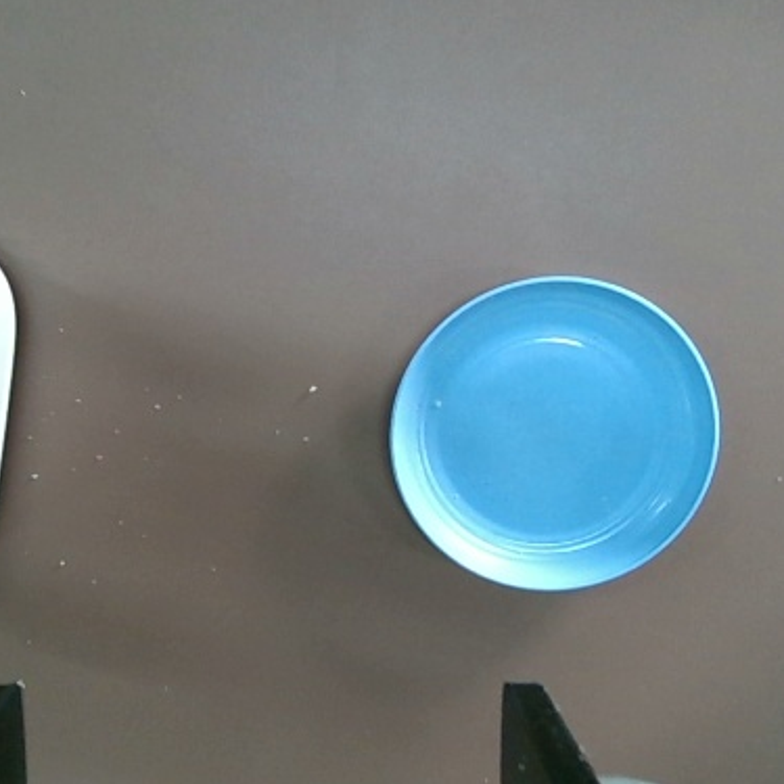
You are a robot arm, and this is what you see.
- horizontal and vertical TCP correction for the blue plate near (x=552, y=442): 16.0 cm right and 0.0 cm up
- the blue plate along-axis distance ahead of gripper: 35.3 cm
